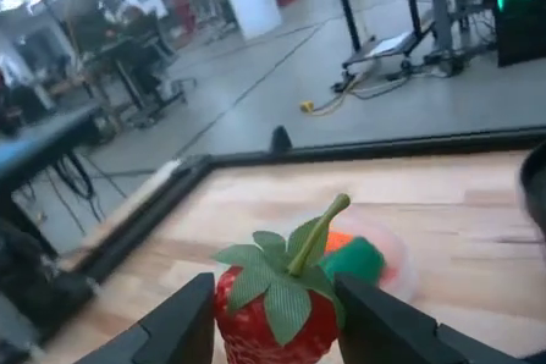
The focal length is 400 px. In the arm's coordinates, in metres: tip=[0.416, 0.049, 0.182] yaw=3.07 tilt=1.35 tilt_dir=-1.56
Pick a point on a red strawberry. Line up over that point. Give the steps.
Red strawberry: pixel (273, 318)
Spot straight below the gripper: (276, 287)
Error right in the picture ≈ 0.000 m
Error up in the picture ≈ -0.018 m
Picture right, in the arm's axes = (cos(yaw), sin(yaw)) = (cos(3.07), sin(3.07)) = (-0.997, 0.072)
Picture up, in the arm's axes = (-sin(yaw), cos(yaw)) = (-0.072, -0.997)
Move = error right * picture right + error up * picture up = 0.000 * (-0.997, 0.072) + (-0.018) * (-0.072, -0.997) = (0.001, 0.018) m
New position = tip + move = (0.416, 0.049) + (0.001, 0.018) = (0.417, 0.067) m
Length of the move = sqrt(0.001^2 + 0.018^2) = 0.018 m
Already lined up (within 0.02 m)? 0.018 < 0.02, so yes
